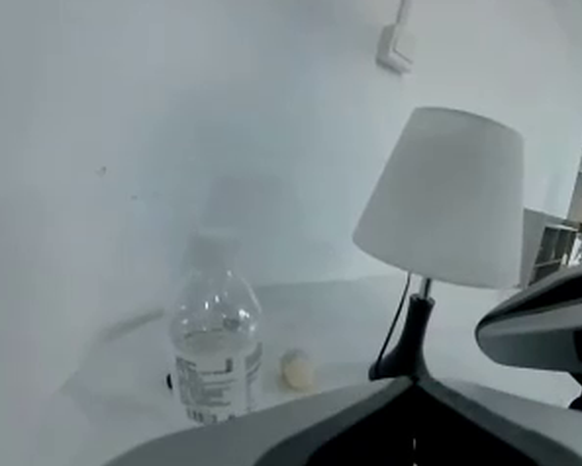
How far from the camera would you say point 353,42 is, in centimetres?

58.3 centimetres

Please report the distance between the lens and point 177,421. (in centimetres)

31.7 centimetres

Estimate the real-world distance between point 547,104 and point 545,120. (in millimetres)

81 millimetres

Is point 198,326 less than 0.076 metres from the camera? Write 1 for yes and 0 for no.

0

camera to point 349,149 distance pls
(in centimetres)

66.1 centimetres

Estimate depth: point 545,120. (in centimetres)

101.1 centimetres

